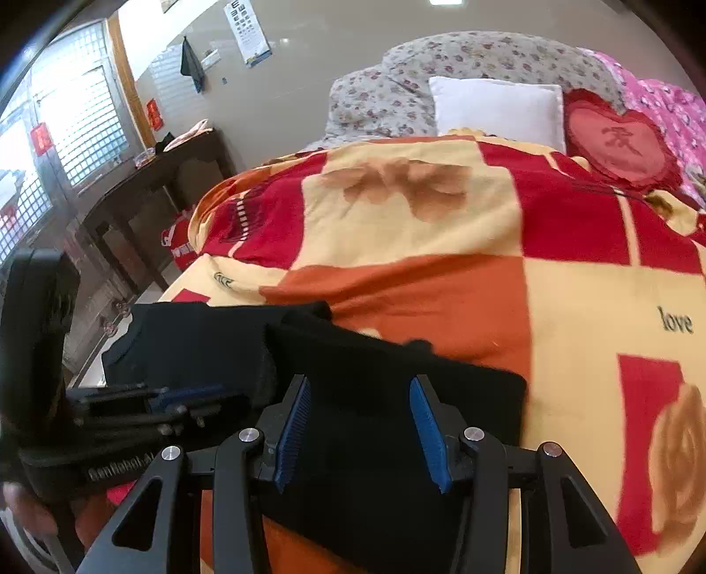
Estimate the camera's range to the dark table located at (146, 176).
(A) 101 cm
(B) 318 cm
(C) 566 cm
(D) 179 cm

(A)

Which of the two, point (561, 349) or point (297, 516), is further from the camera?
(A) point (297, 516)
(B) point (561, 349)

(B)

Is the white pillow located at (493, 108) further back in the scene than point (403, 330)?
(A) No
(B) Yes

(B)

From this vantage point, how far off is point (257, 334)?
(A) 22 cm
(B) 8 cm
(C) 14 cm

(A)

